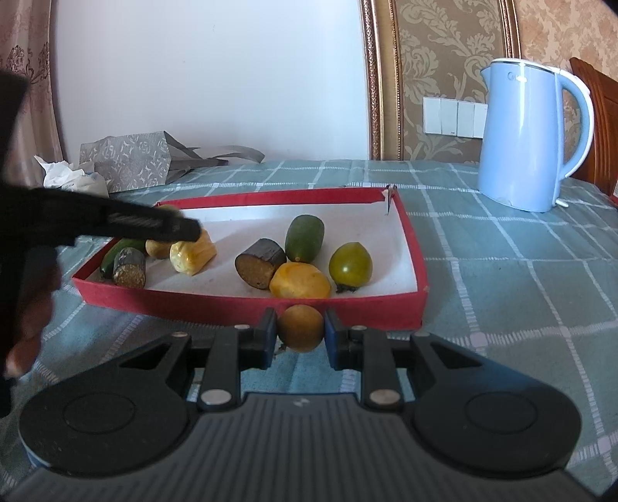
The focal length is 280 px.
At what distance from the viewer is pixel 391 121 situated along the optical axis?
61.1 centimetres

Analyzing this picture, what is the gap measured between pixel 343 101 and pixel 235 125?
31.9 centimetres

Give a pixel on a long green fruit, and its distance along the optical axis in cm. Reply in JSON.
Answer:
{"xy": [111, 253], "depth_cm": 26.2}

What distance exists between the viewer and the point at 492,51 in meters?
0.465

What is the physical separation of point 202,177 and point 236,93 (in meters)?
0.321

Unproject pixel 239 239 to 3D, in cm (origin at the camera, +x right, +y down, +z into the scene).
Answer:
(-6.8, -0.5, 32.0)

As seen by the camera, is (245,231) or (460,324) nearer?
(460,324)

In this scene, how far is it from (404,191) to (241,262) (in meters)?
0.298

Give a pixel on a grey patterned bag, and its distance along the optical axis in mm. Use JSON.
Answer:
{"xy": [128, 160], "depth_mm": 550}

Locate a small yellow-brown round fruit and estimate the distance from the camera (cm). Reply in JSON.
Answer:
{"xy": [300, 327], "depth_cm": 12.1}

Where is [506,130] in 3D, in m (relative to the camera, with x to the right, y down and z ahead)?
(0.316, -0.175, 0.333)

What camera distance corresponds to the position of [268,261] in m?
0.229

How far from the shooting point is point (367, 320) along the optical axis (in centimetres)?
18.3

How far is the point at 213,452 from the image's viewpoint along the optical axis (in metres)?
0.040

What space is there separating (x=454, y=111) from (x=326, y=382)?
0.672 meters

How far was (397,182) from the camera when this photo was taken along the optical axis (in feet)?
1.522

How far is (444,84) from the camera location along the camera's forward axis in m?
0.543

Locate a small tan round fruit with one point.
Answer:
(157, 248)

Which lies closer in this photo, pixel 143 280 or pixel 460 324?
pixel 460 324

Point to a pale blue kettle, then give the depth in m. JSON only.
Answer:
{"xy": [529, 135], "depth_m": 0.305}

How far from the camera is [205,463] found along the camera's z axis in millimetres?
37

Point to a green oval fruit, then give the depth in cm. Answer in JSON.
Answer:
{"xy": [304, 238], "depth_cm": 24.5}

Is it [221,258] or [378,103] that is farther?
[378,103]
